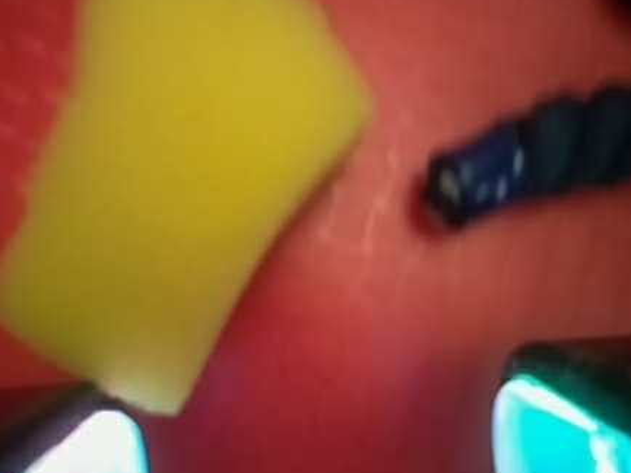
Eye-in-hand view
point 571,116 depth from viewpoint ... 8.1 cm
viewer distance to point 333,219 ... 9.2 cm
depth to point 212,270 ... 8.6 cm
